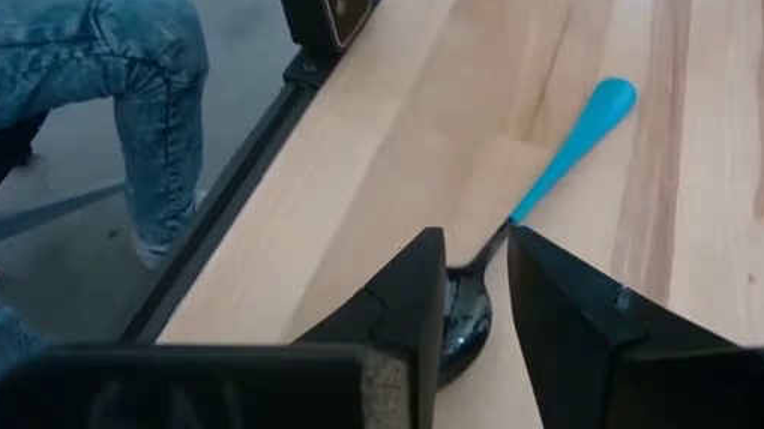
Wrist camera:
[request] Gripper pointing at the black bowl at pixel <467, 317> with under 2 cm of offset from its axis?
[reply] no
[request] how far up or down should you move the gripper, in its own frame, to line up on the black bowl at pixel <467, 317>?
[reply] down by 2.2 in
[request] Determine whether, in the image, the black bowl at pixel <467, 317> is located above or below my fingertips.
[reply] below
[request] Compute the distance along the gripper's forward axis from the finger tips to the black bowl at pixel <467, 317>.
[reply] 1.8 in
